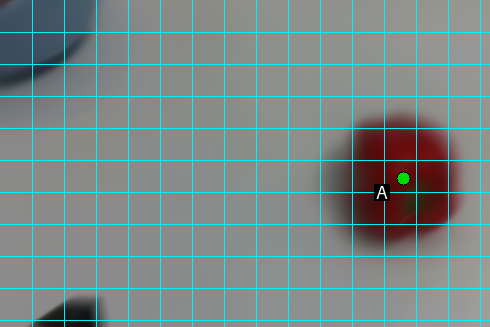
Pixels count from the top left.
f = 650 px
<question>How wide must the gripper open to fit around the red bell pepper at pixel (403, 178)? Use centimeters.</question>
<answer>About 7.3 cm.</answer>
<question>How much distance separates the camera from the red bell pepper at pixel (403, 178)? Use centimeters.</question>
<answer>The camera is 42.0 cm from the red bell pepper at pixel (403, 178).</answer>
